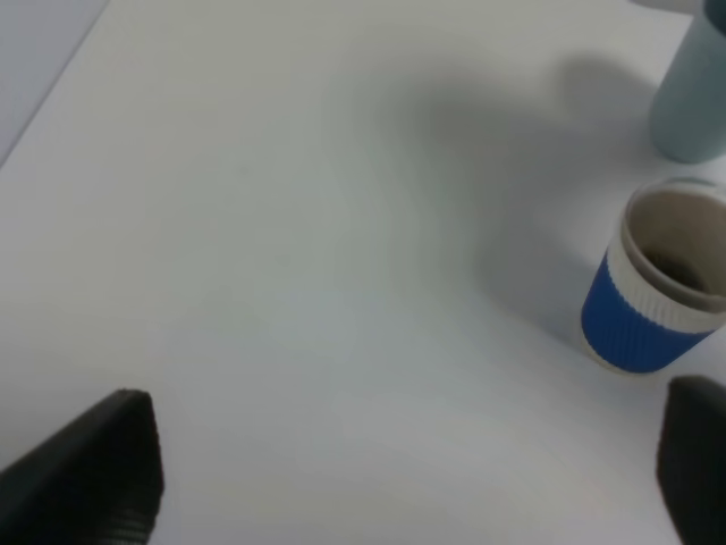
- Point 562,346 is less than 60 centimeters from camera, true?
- Yes.
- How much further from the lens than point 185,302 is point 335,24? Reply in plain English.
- 17.5 centimeters farther.
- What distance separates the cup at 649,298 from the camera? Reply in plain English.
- Around 36.4 centimeters.
